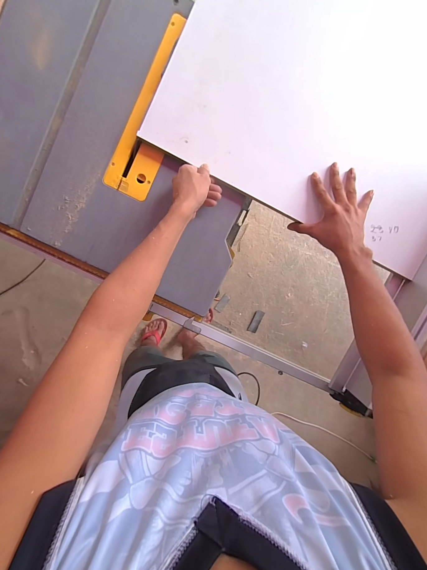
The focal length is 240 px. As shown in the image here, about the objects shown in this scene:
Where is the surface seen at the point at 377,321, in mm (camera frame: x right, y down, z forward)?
(264, 59, 384)

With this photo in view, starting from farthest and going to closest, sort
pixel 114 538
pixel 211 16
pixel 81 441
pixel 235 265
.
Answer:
pixel 235 265 → pixel 211 16 → pixel 81 441 → pixel 114 538

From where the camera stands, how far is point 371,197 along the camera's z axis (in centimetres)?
49.9

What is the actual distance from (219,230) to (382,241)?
35.9 cm

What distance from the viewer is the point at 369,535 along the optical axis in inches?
7.01

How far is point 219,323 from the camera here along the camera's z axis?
1.436 meters

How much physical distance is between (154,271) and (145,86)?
1.274 ft

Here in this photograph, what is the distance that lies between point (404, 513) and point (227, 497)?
141 millimetres

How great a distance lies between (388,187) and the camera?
0.502 meters

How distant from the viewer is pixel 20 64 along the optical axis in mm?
470

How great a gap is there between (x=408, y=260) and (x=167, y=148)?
57.3cm

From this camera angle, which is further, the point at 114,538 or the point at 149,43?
the point at 149,43

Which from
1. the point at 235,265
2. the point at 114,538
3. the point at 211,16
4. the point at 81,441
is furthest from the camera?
the point at 235,265

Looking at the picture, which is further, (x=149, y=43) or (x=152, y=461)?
(x=149, y=43)

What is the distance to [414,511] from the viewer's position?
7.51 inches

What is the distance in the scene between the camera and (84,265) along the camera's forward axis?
1.749 feet

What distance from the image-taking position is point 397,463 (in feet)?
0.767

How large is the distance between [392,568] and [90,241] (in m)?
0.596

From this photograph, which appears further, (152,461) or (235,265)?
(235,265)

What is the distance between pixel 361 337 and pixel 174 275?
37.7 centimetres

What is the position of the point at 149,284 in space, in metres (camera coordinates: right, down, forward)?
(-0.098, -0.001, 0.369)

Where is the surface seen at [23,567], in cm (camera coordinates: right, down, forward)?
(-11.8, 17.5, 14.8)

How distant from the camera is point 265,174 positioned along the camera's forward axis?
493 mm
